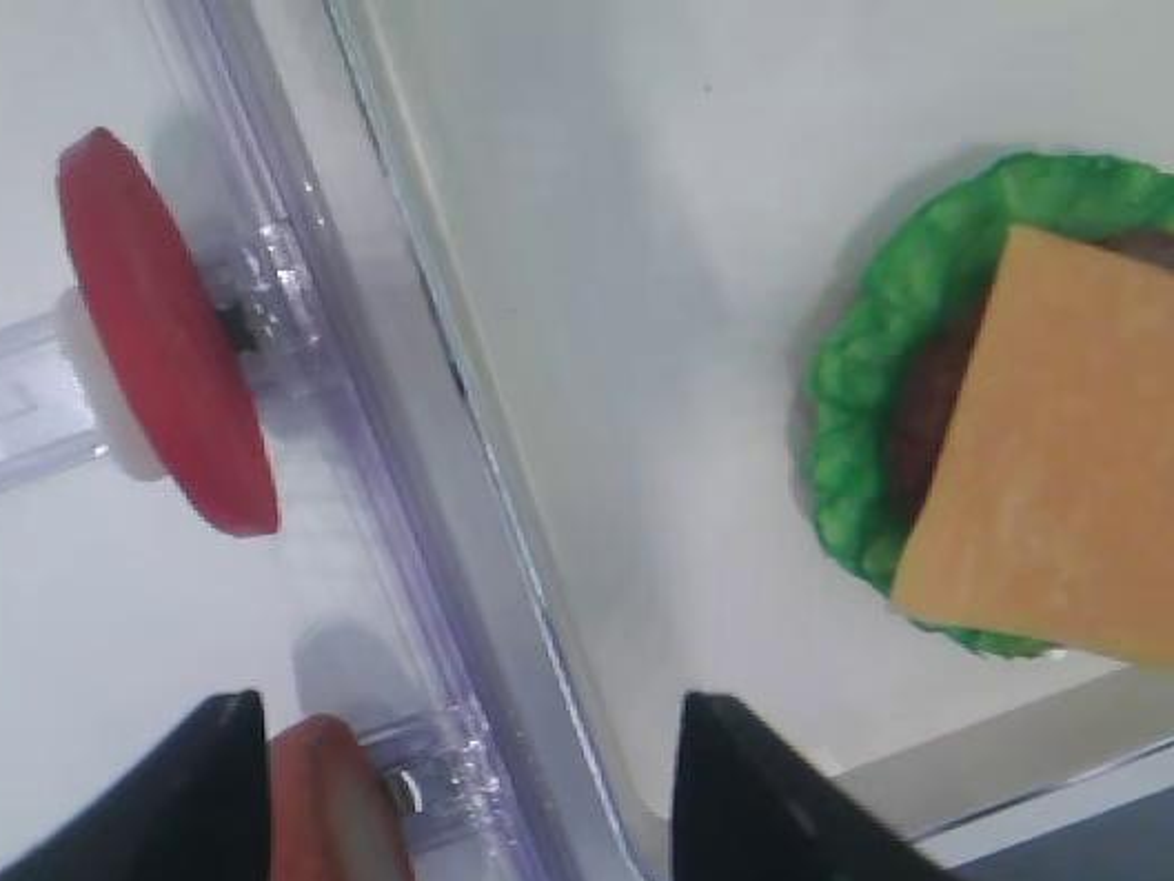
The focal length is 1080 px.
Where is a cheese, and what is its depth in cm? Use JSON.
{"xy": [1044, 538], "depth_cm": 23.6}
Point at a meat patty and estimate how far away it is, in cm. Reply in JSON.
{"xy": [935, 376], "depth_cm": 24.4}
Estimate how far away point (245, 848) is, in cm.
10.7
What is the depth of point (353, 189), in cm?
24.7
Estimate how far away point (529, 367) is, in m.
0.266
